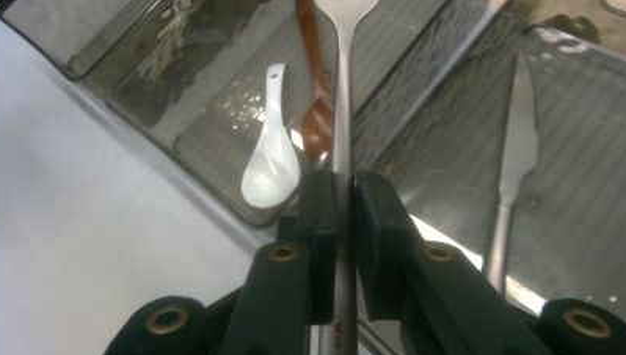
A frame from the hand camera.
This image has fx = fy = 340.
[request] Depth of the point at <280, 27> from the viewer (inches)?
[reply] 12.4
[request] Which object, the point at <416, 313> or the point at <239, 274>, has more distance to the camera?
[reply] point at <239, 274>
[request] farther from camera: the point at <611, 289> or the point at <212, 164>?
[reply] point at <212, 164>
